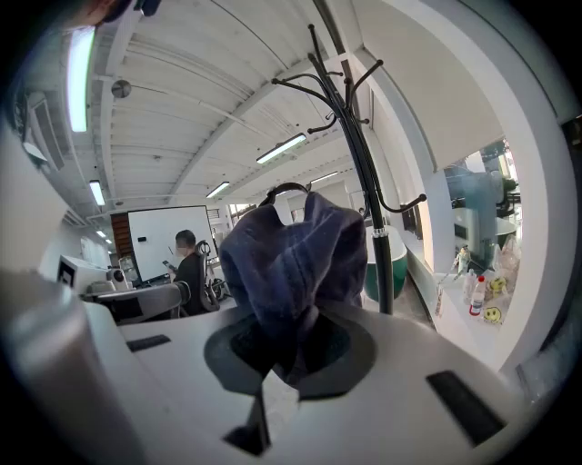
Point column 292, row 153 is at a depth of 3.06 meters.
Point column 265, row 106 and point column 210, row 137 sit about 1.11 meters from each other.
Point column 178, row 167 has a depth from the camera of 2.47 meters.
From where the picture was taken, point column 200, row 220 is about 2.04 meters away.
Out of point column 211, row 115 and point column 190, row 268, closest to the camera is point column 190, row 268.
The z-distance from the camera to point column 265, row 106 is 1.71 meters.
Point column 210, row 137 is at a depth of 1.98 meters.
